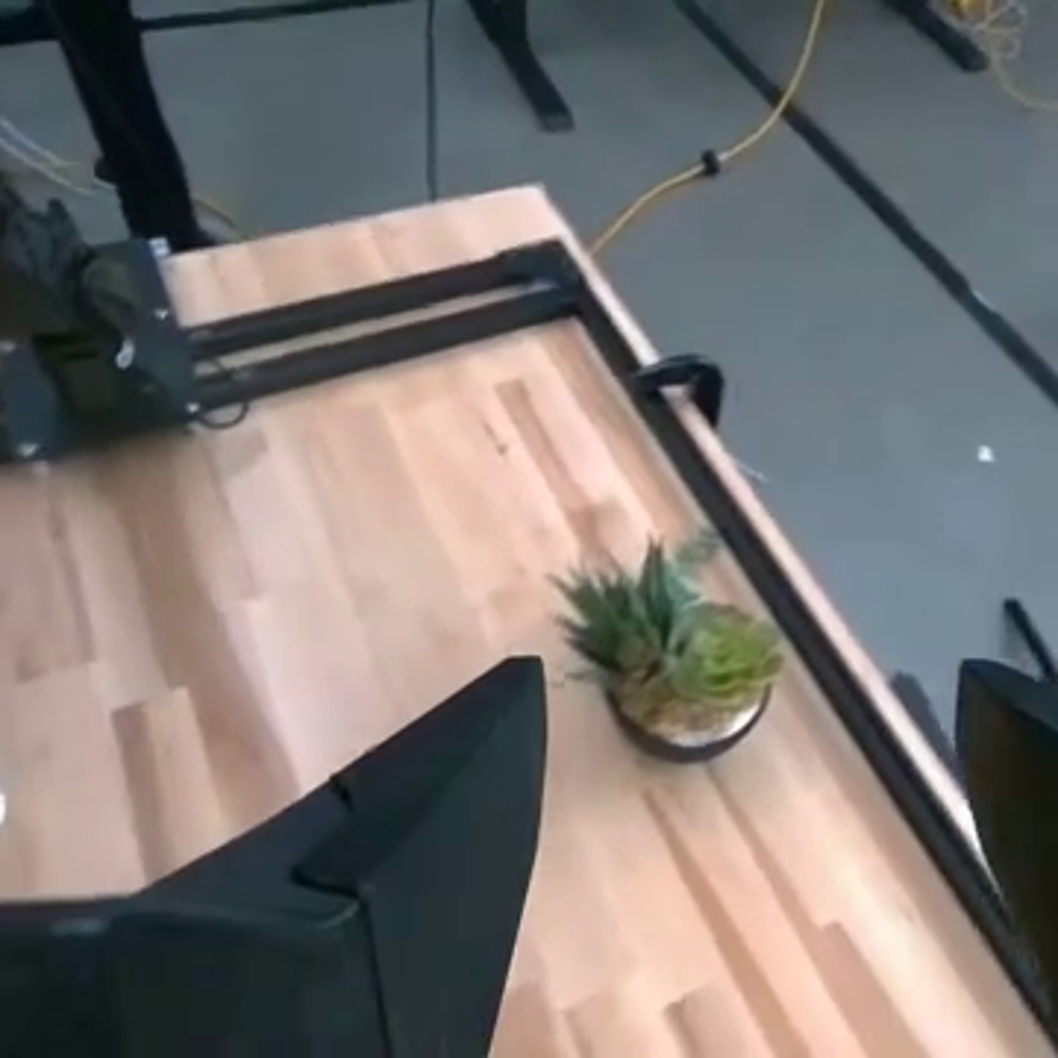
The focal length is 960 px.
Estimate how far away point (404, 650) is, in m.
0.617
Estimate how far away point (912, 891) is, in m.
0.564
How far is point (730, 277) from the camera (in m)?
2.231
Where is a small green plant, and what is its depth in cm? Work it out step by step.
Location: (680, 656)
Endpoints: (638, 564), (715, 729)
Apparent span = sqrt((715 - 638)^2 + (729 - 564)^2) = 182 px
Actual span ≈ 10.4 cm
Distance from the camera = focal length * actual span / apparent span = 960 * 10.4 / 182 = 54.9 cm
